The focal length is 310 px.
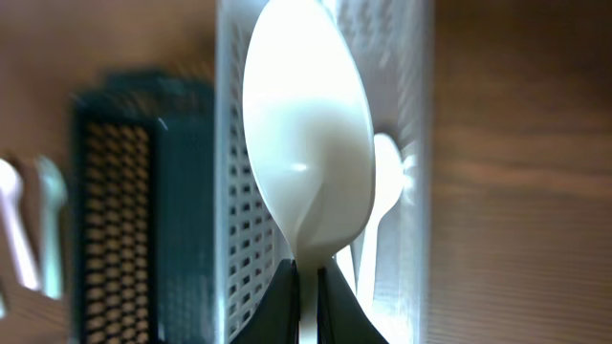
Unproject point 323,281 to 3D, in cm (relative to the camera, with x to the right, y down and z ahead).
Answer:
(0.5, 2.7, 7.6)

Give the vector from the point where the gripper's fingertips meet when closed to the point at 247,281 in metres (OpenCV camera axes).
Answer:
(-0.041, 0.047, 0.133)

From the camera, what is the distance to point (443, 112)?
0.238 m

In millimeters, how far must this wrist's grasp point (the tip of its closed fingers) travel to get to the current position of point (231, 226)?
117

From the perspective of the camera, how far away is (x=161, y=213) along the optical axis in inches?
11.84

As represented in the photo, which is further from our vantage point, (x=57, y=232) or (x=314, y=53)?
(x=57, y=232)

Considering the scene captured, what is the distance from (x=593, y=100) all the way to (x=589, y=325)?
0.157 meters

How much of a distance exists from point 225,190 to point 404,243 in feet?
0.481

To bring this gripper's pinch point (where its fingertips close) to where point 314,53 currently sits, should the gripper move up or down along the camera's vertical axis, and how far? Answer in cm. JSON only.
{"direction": "up", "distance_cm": 7.2}

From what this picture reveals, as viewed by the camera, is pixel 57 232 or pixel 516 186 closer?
pixel 516 186

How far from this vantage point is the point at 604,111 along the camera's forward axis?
0.210 m

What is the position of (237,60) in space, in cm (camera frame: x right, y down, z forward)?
(-4.2, -7.0, 19.7)

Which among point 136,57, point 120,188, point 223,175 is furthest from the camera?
point 136,57

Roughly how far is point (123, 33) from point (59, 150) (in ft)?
0.494

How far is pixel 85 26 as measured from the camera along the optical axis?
1.083ft

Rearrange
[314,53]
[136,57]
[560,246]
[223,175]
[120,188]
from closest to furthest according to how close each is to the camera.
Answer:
[314,53]
[223,175]
[560,246]
[120,188]
[136,57]

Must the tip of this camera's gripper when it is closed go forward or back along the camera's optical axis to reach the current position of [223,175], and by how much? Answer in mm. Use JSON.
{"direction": "forward", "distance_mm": 99}

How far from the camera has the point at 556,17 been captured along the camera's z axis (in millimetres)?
216

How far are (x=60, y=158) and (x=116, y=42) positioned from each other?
0.145 m

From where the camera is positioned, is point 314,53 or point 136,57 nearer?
point 314,53

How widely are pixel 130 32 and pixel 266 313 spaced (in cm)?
34.8

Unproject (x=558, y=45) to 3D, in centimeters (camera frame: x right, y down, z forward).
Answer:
(18.0, -8.8, 21.6)

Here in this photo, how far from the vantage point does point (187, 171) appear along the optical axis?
29.4 cm

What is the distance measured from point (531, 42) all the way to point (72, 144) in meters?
0.343

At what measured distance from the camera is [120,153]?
260 millimetres

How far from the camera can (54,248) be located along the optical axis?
34.7cm

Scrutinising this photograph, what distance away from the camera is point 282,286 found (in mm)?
74
